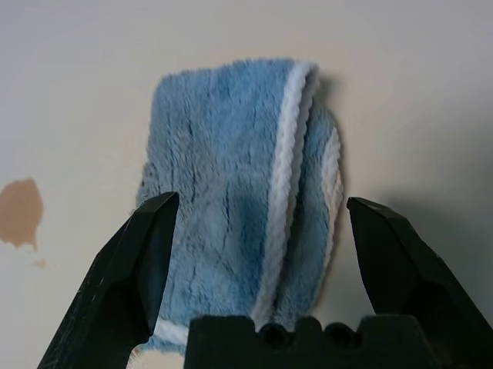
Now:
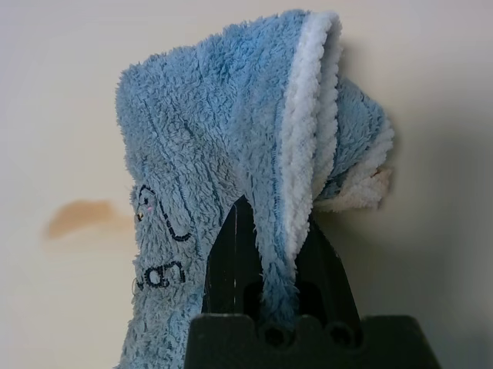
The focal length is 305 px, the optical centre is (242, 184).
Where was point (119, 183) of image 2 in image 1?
[36, 167]
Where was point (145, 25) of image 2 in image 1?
[56, 70]
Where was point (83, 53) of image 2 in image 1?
[24, 91]
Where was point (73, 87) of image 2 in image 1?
[17, 112]
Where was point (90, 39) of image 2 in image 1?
[28, 82]
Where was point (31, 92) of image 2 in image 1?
out of view
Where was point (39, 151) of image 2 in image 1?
out of view
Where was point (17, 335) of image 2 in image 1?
out of view
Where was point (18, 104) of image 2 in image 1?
out of view
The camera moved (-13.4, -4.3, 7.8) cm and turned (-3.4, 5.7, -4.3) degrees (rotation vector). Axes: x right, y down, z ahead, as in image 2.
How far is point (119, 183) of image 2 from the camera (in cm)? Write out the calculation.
Match in image 1: (36, 167)
Lens distortion: small
Corrected for the turn = (36, 167) rotated by (3.4, -5.7, 4.3) degrees = (-10, 129)
Shift in x = -10 − 119 = -129 px
Pixels from centre = -10 − 242 = -252 px
Depth = (focal length × move right − pixels from centre × move ahead) ÷ shift = (305 × (-13.4) − (-252) × 7.8) ÷ (-129) = (-4087 − (-1965.6)) ÷ (-129) = -2121.4 ÷ (-129) = 16.4 cm
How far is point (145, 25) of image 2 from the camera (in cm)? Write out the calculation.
Match in image 1: (56, 70)
Lens distortion: small
Corrected for the turn = (56, 70) rotated by (3.4, -5.7, 4.3) degrees = (17, 24)
Shift in x = 17 − 145 = -128 px
Pixels from centre = 17 − 242 = -225 px
Depth = (focal length × move right − pixels from centre × move ahead) ÷ shift = (305 × (-13.4) − (-225) × 7.8) ÷ (-128) = (-4087 − (-1755)) ÷ (-128) = -2332 ÷ (-128) = 18.2 cm
